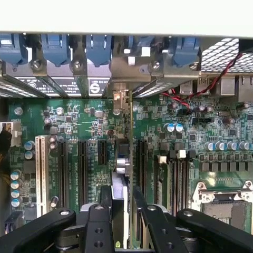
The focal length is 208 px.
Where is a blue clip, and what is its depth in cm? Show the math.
Location: (98, 47)
Edge pixels: (85, 50), (110, 50)
Size in the image = 110 − 85 = 25 px
True size ≈ 1.1 cm
Depth = focal length × true size ÷ size in the image = 208 × 1.1 ÷ 25 = 9.2 cm
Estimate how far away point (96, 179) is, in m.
0.218
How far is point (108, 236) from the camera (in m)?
0.084
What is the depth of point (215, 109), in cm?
22.4
